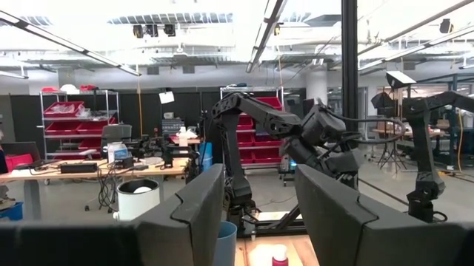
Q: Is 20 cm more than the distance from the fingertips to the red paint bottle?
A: Nope.
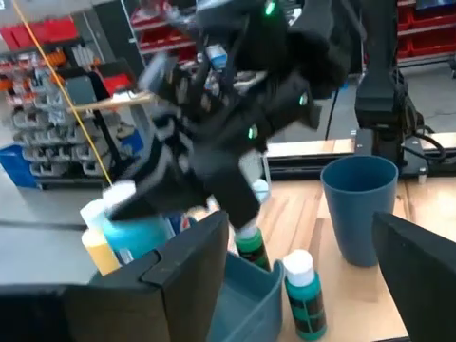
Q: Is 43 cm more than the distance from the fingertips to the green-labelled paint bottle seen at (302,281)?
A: Yep.
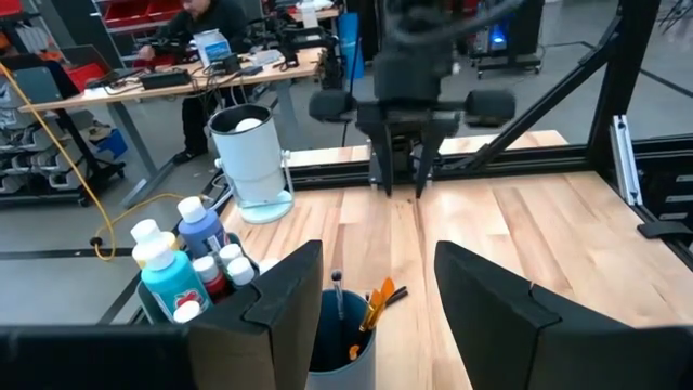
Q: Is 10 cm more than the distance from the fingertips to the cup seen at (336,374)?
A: Nope.
